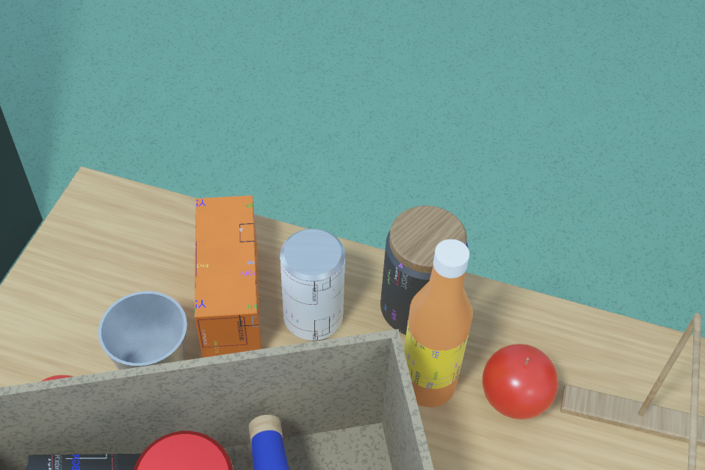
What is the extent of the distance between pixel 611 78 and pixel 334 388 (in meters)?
1.834

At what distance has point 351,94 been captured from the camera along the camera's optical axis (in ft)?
7.982

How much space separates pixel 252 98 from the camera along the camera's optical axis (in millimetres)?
2415

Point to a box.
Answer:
(226, 276)

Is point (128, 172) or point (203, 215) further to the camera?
point (128, 172)

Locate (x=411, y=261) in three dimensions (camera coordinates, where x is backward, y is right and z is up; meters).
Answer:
(-0.938, 0.059, -0.026)

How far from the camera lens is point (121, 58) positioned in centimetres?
249.2

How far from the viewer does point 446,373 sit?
93.7 centimetres

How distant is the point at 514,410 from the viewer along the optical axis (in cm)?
94.4

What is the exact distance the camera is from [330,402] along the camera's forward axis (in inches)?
36.16

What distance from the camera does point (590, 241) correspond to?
216.3cm

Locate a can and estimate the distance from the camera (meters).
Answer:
(313, 283), 0.944 meters

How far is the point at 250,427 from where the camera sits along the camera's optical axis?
0.875 m

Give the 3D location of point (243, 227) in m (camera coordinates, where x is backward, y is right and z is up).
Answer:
(-1.016, -0.117, 0.008)

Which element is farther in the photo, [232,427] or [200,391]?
[232,427]

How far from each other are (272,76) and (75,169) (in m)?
0.561

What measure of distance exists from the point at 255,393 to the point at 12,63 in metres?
1.877

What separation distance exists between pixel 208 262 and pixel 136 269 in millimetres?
141

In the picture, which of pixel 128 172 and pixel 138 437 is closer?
pixel 138 437
